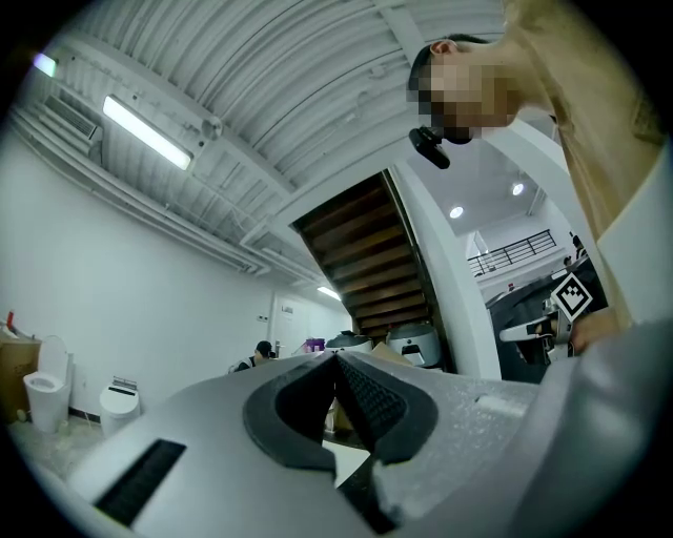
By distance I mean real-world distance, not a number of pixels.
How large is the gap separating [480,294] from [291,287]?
11.594 ft

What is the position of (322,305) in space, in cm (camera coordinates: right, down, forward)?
(-42.5, 98.1, 442.8)

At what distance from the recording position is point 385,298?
243.4cm

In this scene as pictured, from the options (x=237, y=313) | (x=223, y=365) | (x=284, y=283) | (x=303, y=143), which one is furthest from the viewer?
(x=284, y=283)

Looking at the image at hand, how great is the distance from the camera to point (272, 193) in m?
1.83

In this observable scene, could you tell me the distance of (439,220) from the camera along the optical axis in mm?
886

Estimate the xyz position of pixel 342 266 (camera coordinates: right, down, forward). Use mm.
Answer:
(76, -67, 2404)

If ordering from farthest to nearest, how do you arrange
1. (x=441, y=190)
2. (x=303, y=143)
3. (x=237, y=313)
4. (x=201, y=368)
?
(x=441, y=190) > (x=237, y=313) > (x=201, y=368) > (x=303, y=143)

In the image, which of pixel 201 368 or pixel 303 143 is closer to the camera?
pixel 303 143

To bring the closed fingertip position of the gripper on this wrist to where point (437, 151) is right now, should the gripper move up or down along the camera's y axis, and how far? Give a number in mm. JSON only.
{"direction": "up", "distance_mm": 424}

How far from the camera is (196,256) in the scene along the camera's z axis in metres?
2.00

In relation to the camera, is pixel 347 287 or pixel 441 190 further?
pixel 441 190

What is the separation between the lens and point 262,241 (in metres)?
2.49

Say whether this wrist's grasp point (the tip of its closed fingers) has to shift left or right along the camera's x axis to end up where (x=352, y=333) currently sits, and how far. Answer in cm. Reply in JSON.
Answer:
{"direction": "right", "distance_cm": 17.4}

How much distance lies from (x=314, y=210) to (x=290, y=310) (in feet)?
7.40

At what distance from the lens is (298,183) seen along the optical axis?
1.75m

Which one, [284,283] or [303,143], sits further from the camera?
[284,283]

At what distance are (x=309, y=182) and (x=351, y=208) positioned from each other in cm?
59.3

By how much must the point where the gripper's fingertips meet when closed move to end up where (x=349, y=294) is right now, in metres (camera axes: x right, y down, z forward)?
(0.196, 0.343, 2.481)

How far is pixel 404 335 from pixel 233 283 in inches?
106.25

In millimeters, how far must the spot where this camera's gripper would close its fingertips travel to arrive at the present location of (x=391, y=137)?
1669

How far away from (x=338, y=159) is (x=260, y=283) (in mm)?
2551

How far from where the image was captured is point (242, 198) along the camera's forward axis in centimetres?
181.5

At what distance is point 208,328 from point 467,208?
28.756ft

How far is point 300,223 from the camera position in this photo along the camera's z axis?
84.68 inches

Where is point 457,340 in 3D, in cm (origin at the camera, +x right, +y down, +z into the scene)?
(100.7, 58.8, 107.6)

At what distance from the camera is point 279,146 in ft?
4.39
